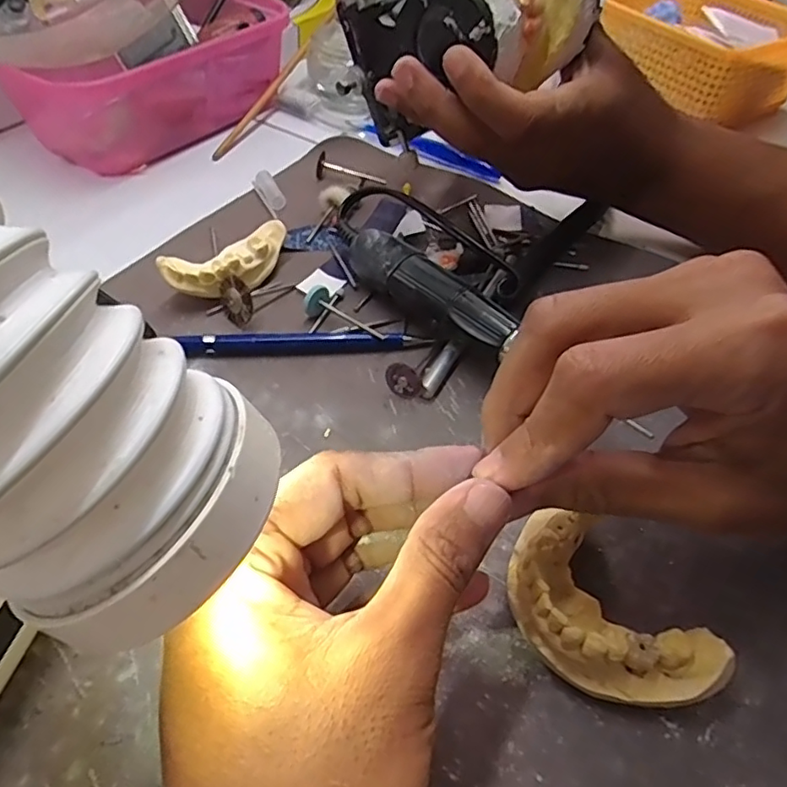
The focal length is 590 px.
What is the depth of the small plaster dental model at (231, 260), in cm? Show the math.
Edge pixels: (159, 273), (286, 231)
Actual size ≈ 7.0 cm
Apparent size = √((286 - 159)² + (273 - 231)²) = 134 px
Depth = focal length × actual size / apparent size = 590 × 7.0 / 134 = 30.8 cm
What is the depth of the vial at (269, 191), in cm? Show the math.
Edge pixels: (257, 173), (282, 210)
Actual size ≈ 2.8 cm
Apparent size = √((282 - 257)² + (210 - 173)²) = 45 px
Depth = focal length × actual size / apparent size = 590 × 2.8 / 45 = 36.7 cm
